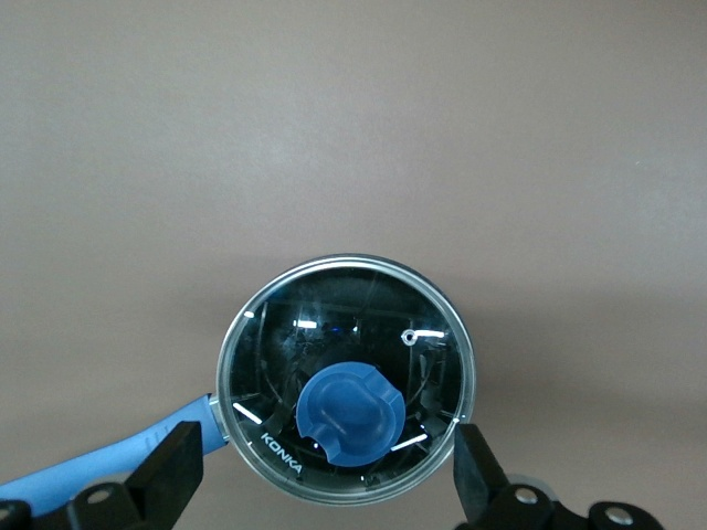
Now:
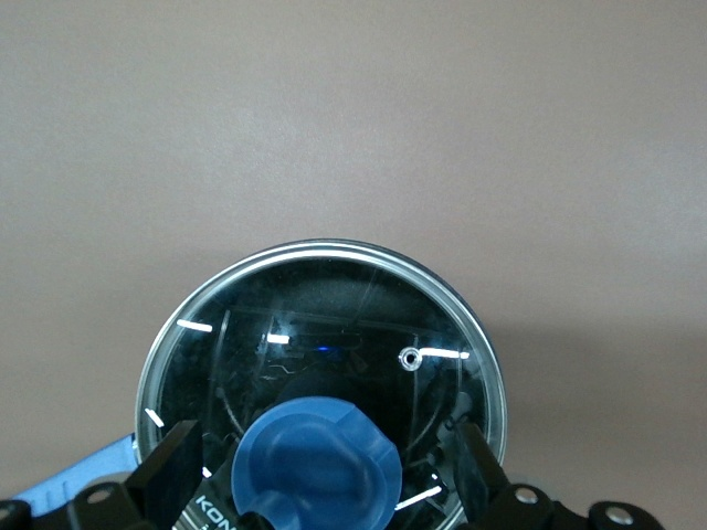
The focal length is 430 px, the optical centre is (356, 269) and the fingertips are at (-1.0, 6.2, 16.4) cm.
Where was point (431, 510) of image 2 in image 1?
[419, 451]
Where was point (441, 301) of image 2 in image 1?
[431, 298]
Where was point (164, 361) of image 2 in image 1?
[235, 341]
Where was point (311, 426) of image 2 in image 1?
[346, 381]
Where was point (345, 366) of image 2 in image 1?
[364, 342]
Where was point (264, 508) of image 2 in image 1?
[316, 435]
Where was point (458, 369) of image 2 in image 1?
[443, 344]
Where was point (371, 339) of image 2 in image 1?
[382, 324]
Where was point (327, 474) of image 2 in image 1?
[356, 412]
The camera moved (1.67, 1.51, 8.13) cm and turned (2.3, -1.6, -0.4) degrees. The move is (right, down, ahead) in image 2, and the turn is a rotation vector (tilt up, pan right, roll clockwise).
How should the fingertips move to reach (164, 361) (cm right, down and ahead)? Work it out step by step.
Match in image 1: (235, 341)
Lens distortion: small
Corrected for the turn = (235, 341) rotated by (-2.3, 1.6, 0.4) degrees = (246, 357)
Parallax in x = 246 - 164 = 82 px
Pixels from centre = 246 - 356 = -110 px
Depth = (focal length * move right - pixels from centre * move ahead) / parallax = (430 * 1.67 - (-110) * 8.13) / 82 = (718.1 - (-894.3)) / 82 = 1612.4 / 82 = 19.7 cm
Right of the camera = (x - centre x) * depth / focal length = (164 - 356) * 19.7 / 430 = -8.8 cm
Down from the camera = (y - centre y) * depth / focal length = (361 - 269) * 19.7 / 430 = 4.2 cm
Offset = (right, down, depth) - fingertips = (-8.8, 4.2, 19.7) - (-1.0, 6.2, 16.4) = (-7.8, -2.0, 3.3) cm
If I closed now, would that point be between the fingertips? no
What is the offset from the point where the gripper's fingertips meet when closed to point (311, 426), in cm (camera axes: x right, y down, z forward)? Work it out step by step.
Match in image 1: (346, 381)
Lens distortion: small
Corrected for the turn = (346, 381) rotated by (-2.3, 1.6, 0.4) degrees = (357, 400)
Parallax in x = 357 - 311 = 46 px
Pixels from centre = 357 - 356 = 1 px
Depth = (focal length * move right - pixels from centre * move ahead) / parallax = (430 * 1.67 - 1 * 8.13) / 46 = (718.1 - 8.13) / 46 = 709.97 / 46 = 15.4 cm
Right of the camera = (x - centre x) * depth / focal length = (311 - 356) * 15.4 / 430 = -1.6 cm
Down from the camera = (y - centre y) * depth / focal length = (426 - 269) * 15.4 / 430 = 5.6 cm
Offset = (right, down, depth) - fingertips = (-1.6, 5.6, 15.4) - (-1.0, 6.2, 16.4) = (-0.6, -0.6, -1.0) cm
If I closed now, would that point be between the fingertips? yes
